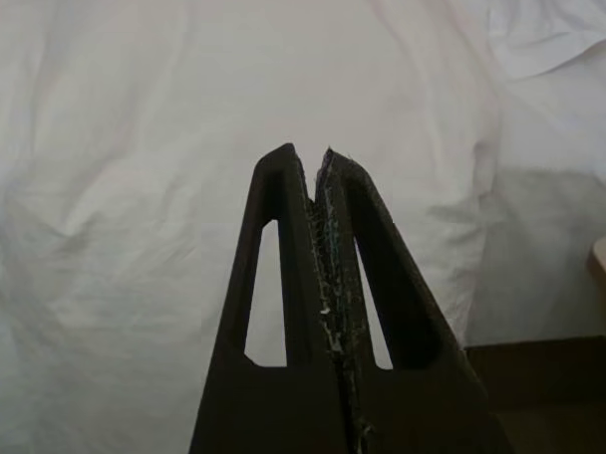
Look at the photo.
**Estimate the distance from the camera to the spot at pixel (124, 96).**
50.6 cm

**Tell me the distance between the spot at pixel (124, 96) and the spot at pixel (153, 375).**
22.3 cm

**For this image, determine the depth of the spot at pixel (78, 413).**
52.0 cm

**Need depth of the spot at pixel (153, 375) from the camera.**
50.1 cm

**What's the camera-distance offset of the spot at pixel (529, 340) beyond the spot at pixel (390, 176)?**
19.9 cm

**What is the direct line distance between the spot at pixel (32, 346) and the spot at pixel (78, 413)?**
6.7 cm

